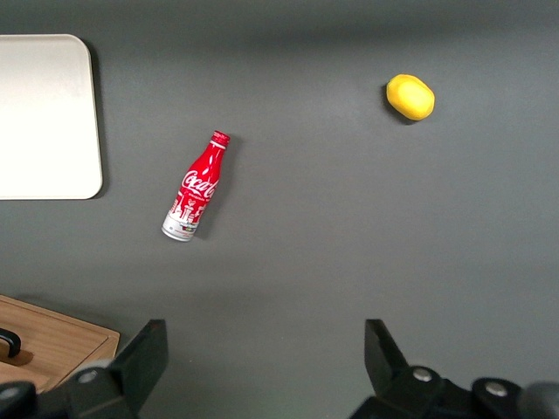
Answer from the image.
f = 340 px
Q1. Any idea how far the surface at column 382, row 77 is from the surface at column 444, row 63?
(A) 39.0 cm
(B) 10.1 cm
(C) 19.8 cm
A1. B

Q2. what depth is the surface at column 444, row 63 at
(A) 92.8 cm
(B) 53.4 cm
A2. B

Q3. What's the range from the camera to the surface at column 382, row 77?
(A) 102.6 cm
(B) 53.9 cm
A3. B

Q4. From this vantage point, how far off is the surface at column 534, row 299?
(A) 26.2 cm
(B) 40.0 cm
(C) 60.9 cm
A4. C

